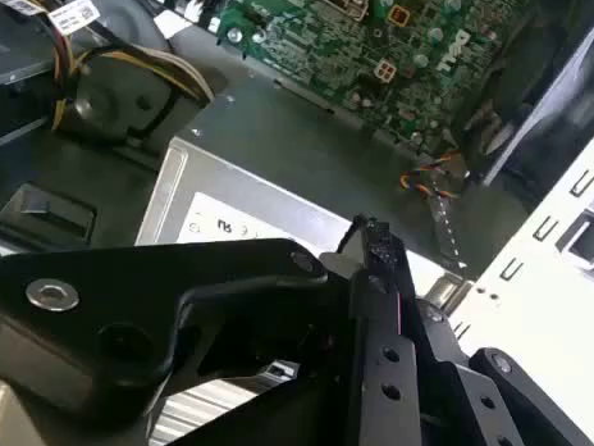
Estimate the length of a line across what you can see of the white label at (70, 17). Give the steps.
True size: about 2.4 cm
Endpoints: (55, 26), (93, 5)
Size in pixels = sqrt((93 - 55)^2 + (26 - 5)^2) = 43 px
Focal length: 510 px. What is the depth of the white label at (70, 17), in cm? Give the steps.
Distance from the camera = focal length * true size / size in pixels = 510 * 2.4 / 43 = 28.5 cm
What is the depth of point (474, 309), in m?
0.224
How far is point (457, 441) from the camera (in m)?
0.085
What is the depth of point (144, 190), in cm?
34.7
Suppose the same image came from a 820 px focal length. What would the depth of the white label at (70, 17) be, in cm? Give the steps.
Distance from the camera = focal length * true size / size in pixels = 820 * 2.4 / 43 = 45.8 cm
